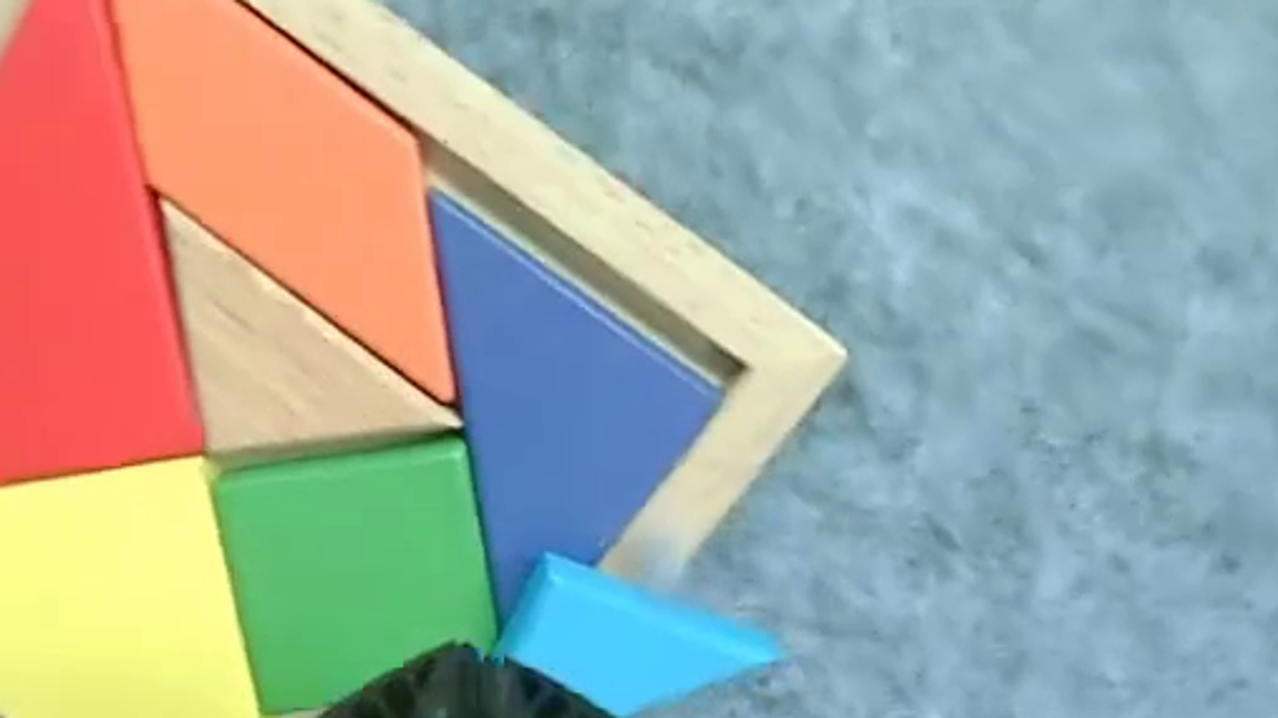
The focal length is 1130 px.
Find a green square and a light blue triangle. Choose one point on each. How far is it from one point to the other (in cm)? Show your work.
Green square: pixel (354, 552), depth ≈ 16.0 cm
Light blue triangle: pixel (621, 643), depth ≈ 16.0 cm
Gap across the image ≈ 4.0 cm
Depth gap = 16.0 − 16.0 = 0.0 cm
Straight-line distance = √(gap across the image² + depth gap²) = √(4.0² + 0.0²) = 4.0 cm
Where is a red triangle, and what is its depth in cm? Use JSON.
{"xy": [6, 351], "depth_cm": 15.5}
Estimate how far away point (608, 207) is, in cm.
14.9
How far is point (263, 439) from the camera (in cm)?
15.8
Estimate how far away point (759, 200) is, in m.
0.157
